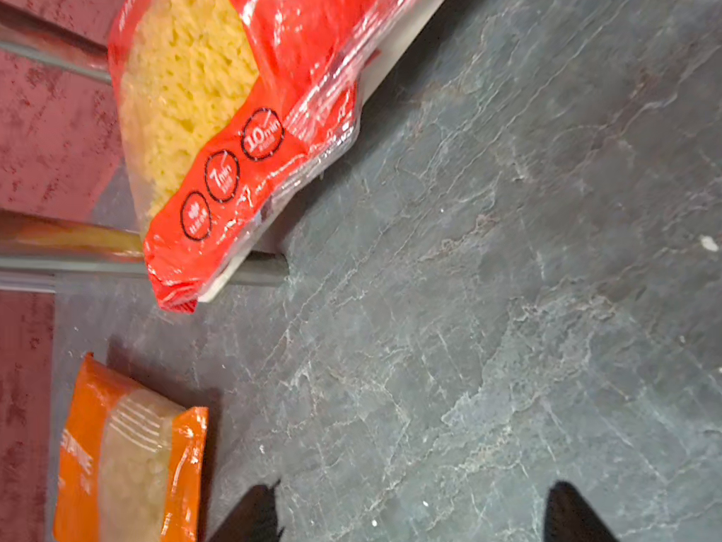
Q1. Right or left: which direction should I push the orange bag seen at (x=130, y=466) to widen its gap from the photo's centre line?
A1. Left

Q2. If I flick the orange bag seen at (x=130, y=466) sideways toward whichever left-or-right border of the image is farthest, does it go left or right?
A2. Right

